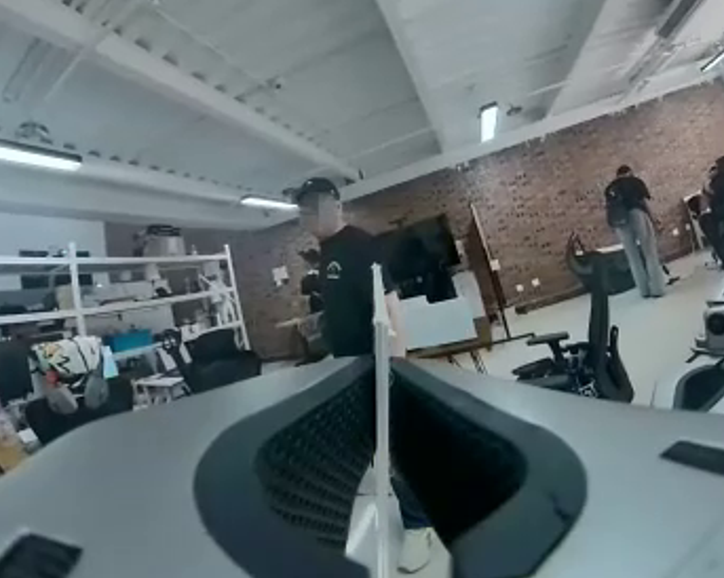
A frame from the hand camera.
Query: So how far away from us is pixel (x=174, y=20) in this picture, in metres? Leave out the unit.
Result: 1.299
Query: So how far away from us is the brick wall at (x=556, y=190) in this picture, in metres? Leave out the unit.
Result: 4.283
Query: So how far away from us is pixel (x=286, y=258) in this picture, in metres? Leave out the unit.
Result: 5.901
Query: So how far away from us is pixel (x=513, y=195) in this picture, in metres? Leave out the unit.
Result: 4.512
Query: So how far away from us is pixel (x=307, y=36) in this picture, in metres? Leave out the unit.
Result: 1.759
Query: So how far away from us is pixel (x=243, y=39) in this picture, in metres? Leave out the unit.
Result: 1.632
